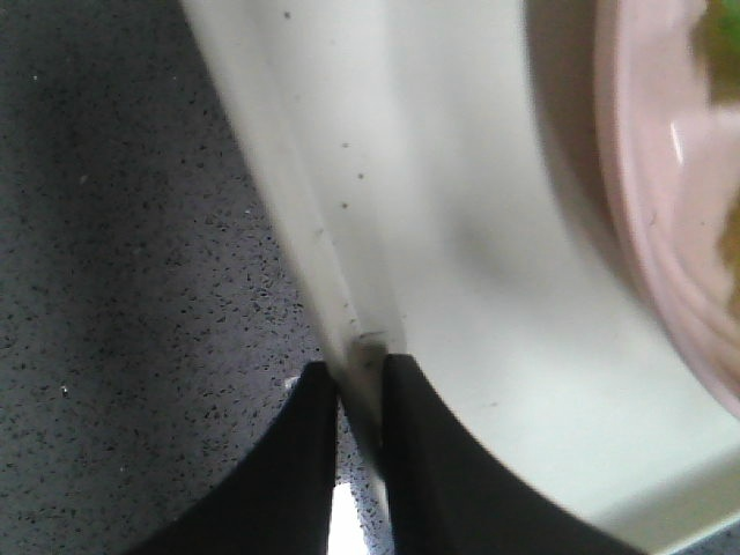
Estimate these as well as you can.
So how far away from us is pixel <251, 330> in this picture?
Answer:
258 millimeters
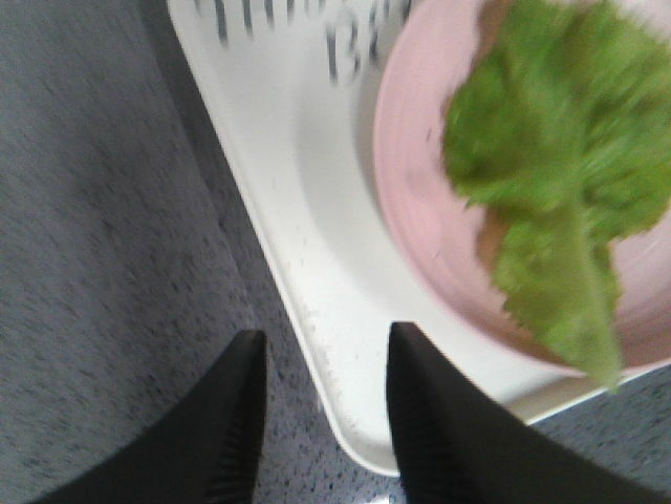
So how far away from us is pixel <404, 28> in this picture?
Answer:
235 millimeters
